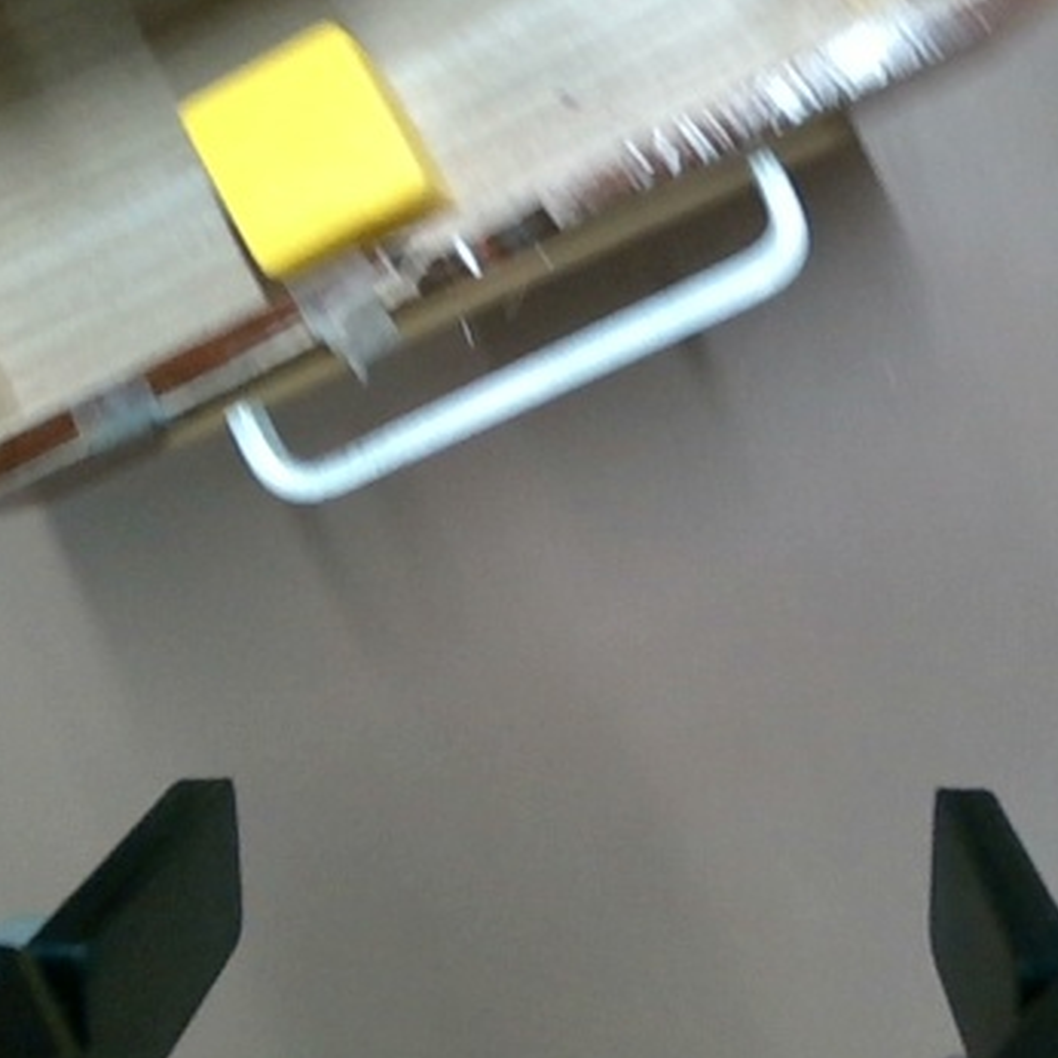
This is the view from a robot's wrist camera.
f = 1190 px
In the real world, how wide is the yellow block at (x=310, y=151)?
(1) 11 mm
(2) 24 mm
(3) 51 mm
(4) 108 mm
(3) 51 mm
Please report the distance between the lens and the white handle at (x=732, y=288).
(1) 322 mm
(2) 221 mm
(1) 322 mm
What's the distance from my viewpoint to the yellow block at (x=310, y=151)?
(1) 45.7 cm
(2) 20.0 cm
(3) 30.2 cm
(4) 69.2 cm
(3) 30.2 cm
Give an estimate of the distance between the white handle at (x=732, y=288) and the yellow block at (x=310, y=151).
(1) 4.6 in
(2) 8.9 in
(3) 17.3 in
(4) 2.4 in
(1) 4.6 in
